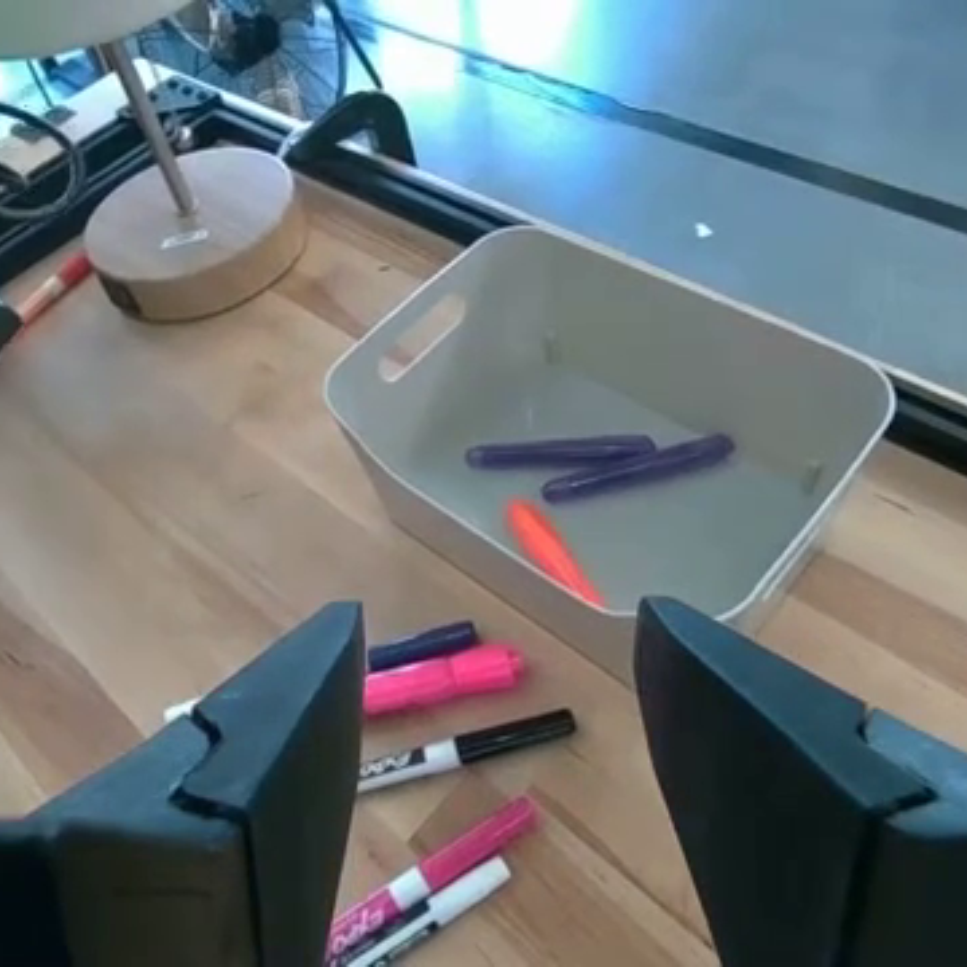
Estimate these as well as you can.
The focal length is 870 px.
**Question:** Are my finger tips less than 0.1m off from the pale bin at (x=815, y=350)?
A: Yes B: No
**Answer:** B: No

